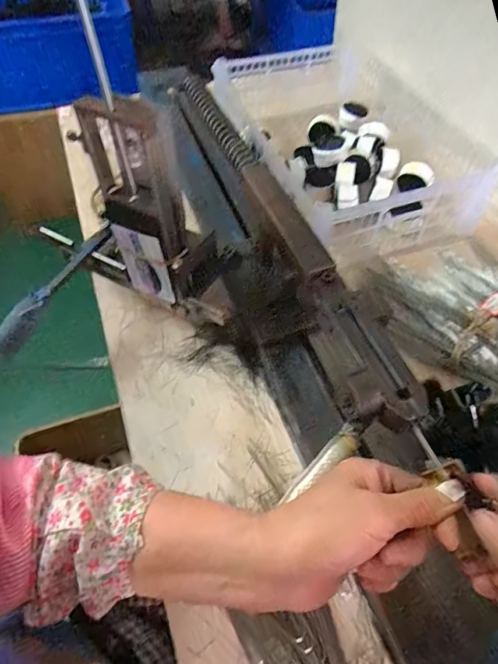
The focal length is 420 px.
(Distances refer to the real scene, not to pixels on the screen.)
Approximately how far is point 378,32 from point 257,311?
50.9 centimetres

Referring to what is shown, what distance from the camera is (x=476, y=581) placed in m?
0.259

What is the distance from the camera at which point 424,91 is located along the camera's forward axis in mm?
628

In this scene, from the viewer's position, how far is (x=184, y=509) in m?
0.270

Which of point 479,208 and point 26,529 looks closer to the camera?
point 26,529

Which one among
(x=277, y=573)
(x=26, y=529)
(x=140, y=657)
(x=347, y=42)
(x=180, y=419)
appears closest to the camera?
(x=277, y=573)

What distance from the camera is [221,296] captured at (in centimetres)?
50.4

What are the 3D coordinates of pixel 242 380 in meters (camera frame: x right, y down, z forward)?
(-0.008, 0.055, 0.486)

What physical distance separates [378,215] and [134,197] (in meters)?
0.293

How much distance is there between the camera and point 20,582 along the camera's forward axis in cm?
26.1

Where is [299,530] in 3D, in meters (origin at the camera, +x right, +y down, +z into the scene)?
(0.029, 0.112, 0.242)

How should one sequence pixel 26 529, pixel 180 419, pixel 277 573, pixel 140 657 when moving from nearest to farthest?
pixel 277 573
pixel 26 529
pixel 140 657
pixel 180 419

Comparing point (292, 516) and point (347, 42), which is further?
point (347, 42)

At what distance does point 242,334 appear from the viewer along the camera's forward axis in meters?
0.501

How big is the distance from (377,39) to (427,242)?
344 millimetres

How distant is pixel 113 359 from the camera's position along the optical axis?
0.506 metres

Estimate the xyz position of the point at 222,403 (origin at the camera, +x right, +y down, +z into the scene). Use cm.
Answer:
(-2.9, 7.8, 47.0)

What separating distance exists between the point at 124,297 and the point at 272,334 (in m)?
0.201

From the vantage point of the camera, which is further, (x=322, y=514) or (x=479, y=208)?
(x=479, y=208)

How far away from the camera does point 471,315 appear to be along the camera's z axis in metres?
0.487

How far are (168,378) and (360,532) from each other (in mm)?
301

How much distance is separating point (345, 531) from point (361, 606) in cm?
18.3

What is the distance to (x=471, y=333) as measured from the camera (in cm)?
47.4
